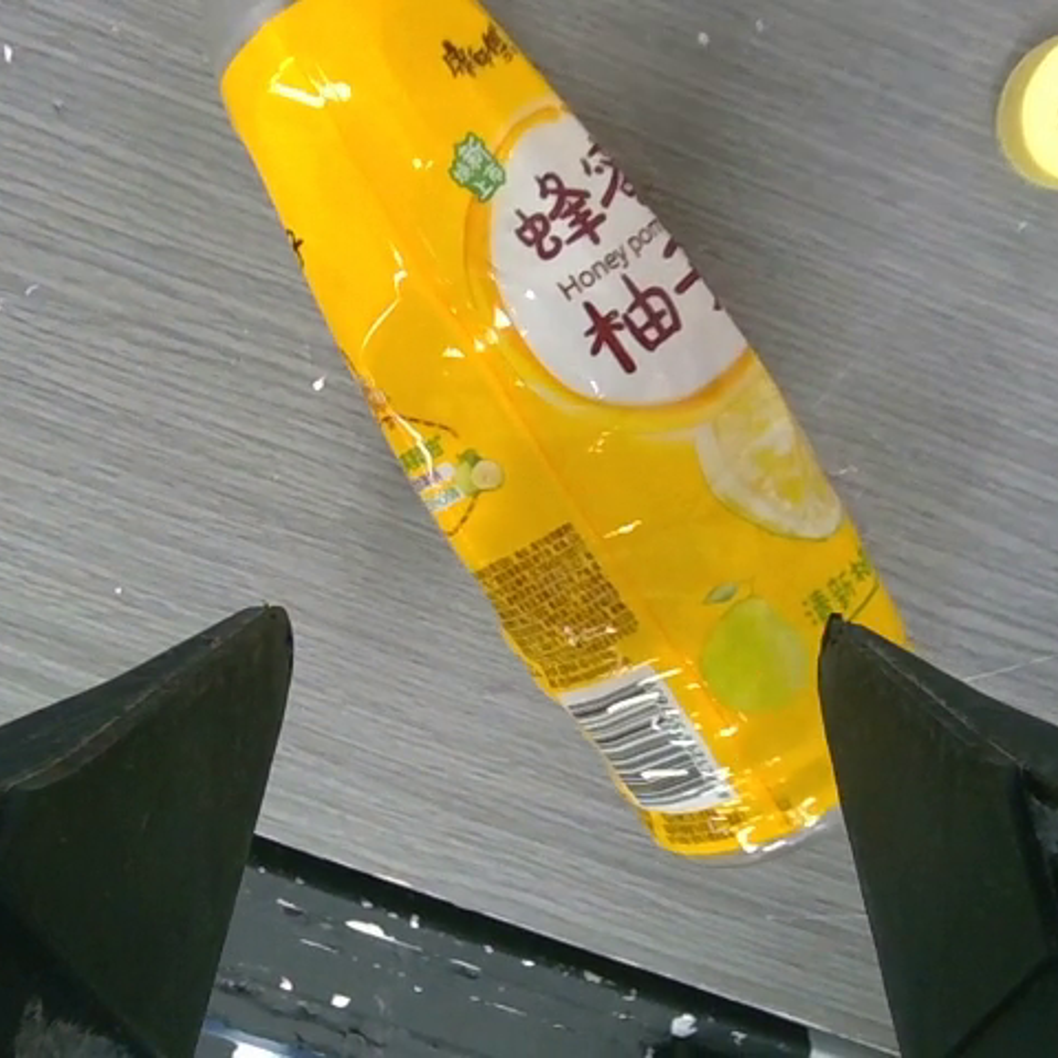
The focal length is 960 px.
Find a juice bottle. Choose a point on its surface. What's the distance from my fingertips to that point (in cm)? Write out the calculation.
Where the fingertips would meet: pixel (547, 640), depth ≈ 14.9 cm
Juice bottle: pixel (600, 422), depth ≈ 16.7 cm
Forward = object depth - fingertip depth = 16.7 - 14.9 = 1.8 cm
Right of the fingertips ≈ 0.9 cm
Down from the fingertips ≈ -3.6 cm
Distance = √(forward² + right² + down²) = √(1.8² + 0.9² + (-3.6)²) = 4.1 cm
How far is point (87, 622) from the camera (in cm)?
24.6
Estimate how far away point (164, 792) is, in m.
0.106
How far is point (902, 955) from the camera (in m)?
0.112
